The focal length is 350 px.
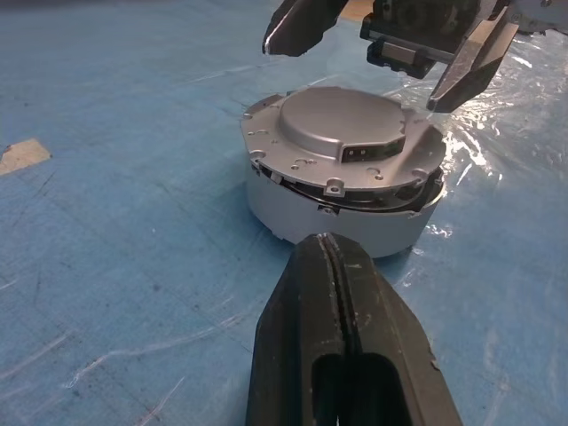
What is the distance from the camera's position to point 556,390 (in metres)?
0.121

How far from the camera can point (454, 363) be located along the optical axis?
0.404 ft

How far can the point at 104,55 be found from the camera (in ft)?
0.983

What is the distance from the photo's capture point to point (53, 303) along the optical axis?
119 millimetres

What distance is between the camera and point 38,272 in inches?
5.03

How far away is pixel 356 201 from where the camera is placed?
0.129 metres

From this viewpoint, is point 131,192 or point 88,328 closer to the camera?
point 88,328

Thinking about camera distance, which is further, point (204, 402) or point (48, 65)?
point (48, 65)

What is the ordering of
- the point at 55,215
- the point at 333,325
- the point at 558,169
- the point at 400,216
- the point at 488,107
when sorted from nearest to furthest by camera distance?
the point at 333,325, the point at 400,216, the point at 55,215, the point at 558,169, the point at 488,107

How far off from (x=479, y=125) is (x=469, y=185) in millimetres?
113

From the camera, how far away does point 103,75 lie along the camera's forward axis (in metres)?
0.268

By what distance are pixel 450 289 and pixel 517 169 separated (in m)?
0.154

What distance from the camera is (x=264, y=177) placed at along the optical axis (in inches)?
5.24

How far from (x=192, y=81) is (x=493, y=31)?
221mm

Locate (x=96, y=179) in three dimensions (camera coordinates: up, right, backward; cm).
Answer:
(1.8, -9.4, -17.4)

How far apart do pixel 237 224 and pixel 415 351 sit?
11.3cm

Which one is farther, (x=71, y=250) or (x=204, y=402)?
(x=71, y=250)

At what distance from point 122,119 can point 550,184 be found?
293 millimetres

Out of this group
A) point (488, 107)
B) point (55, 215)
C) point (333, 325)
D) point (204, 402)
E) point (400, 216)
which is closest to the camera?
point (333, 325)

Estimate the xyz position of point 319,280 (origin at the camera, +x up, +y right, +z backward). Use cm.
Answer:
(-1.4, 0.8, -7.4)

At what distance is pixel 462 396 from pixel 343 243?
0.242 ft

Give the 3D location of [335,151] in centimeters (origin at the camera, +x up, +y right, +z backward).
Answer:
(2.4, 1.9, -13.1)

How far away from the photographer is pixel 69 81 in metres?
0.253
